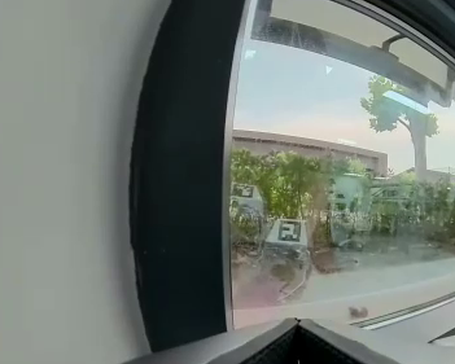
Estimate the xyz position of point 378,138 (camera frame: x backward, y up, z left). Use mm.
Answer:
(-251, 82, -226)

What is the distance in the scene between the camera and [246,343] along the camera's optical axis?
0.224 ft

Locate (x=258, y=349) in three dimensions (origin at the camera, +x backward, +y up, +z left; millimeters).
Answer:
(-64, -69, -8)

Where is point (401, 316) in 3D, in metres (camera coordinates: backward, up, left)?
(-0.183, -0.216, -0.272)

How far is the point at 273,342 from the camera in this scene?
2.69 inches

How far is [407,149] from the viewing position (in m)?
0.247

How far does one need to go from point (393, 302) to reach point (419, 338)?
0.085m

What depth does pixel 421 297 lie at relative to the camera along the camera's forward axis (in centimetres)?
20.3

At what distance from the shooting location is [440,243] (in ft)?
0.737

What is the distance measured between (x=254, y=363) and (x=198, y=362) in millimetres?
22

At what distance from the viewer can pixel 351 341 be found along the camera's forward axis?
5.4 centimetres

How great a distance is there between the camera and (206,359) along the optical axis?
6.0cm

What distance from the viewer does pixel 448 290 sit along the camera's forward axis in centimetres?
19.5

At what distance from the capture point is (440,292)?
0.198 m
